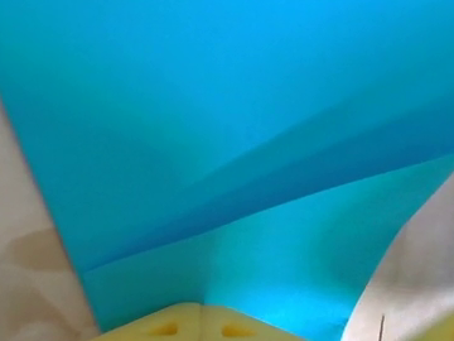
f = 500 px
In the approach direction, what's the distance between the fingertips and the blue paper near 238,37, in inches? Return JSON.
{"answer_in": 0.5}

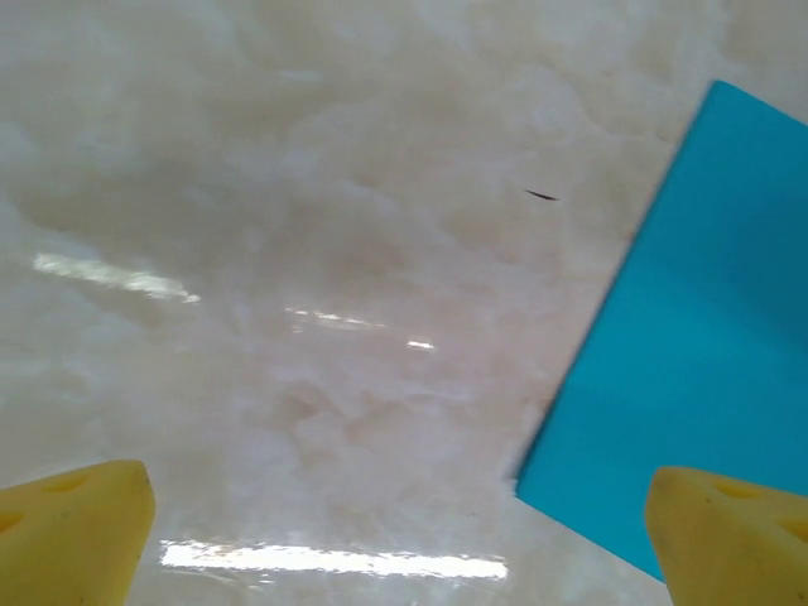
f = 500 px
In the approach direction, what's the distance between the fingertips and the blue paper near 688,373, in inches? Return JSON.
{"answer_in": 4.4}

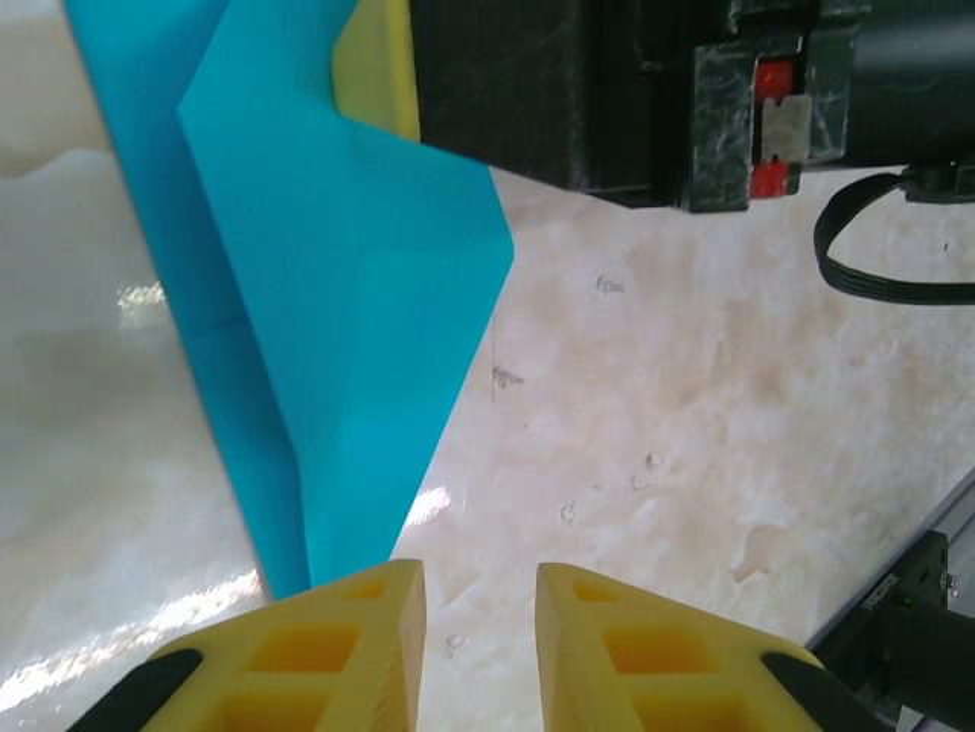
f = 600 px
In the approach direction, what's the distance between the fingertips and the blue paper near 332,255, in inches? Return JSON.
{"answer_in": 3.0}

